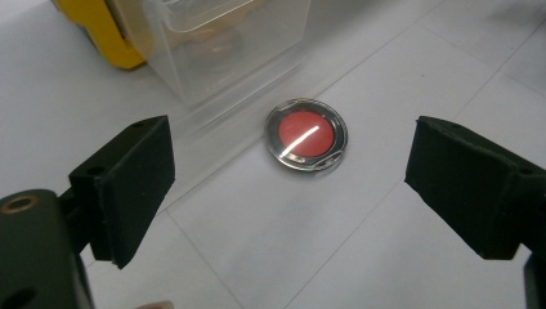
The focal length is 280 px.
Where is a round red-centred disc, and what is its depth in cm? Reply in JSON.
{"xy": [305, 131], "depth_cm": 20.8}
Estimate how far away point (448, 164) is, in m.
0.080
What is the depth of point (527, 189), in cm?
6.3
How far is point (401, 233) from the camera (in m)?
0.181
